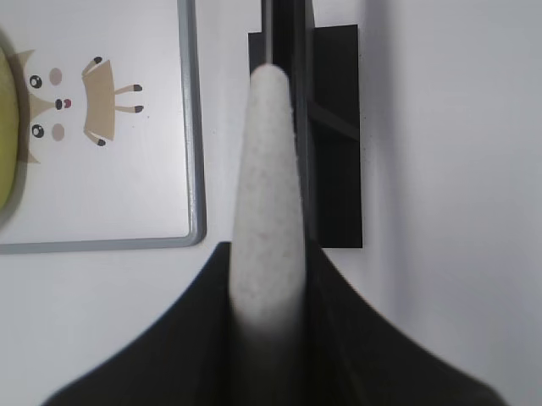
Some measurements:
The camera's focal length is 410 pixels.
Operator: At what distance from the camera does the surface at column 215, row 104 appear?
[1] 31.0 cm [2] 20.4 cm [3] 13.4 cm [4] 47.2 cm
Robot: 1
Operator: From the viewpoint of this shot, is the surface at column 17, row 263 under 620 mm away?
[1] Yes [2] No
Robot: 1
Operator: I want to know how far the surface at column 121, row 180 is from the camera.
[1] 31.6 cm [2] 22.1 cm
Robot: 1
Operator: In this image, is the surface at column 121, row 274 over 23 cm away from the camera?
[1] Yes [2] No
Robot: 1
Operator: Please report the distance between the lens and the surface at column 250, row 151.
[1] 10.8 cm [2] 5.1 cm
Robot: 1
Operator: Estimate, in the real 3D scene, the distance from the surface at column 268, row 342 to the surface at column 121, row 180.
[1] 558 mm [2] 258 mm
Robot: 2
